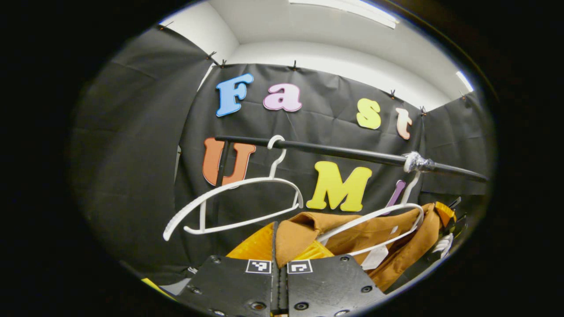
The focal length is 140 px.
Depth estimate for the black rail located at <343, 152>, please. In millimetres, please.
The black rail located at <343, 152> sits about 193 mm away.
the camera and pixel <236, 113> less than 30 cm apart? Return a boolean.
False
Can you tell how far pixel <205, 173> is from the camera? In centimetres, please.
Looks like 71 cm.
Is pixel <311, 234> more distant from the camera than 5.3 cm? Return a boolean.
True
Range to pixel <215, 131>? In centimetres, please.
It's 72 cm away.
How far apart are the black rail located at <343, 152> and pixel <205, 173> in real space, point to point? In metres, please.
0.74 m
